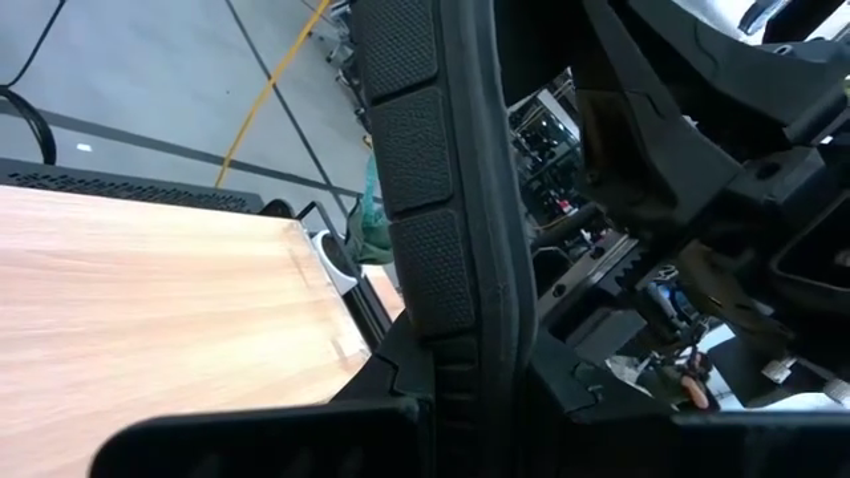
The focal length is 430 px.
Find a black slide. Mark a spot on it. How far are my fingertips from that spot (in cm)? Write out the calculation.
Where the fingertips would meet: at (468, 318), depth ≈ 11.0 cm
Black slide: at (426, 39), depth ≈ 7.6 cm
Forward = object depth - fingertip depth = 7.6 - 11.0 = -3.4 cm
Right of the fingertips ≈ -1.0 cm
Down from the fingertips ≈ -5.5 cm
Distance = √(forward² + right² + down²) = √((-3.4)² + (-1.0)² + (-5.5)²) = 6.5 cm
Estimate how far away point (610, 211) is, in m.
0.157
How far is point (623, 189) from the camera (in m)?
0.156
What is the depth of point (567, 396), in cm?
6.1
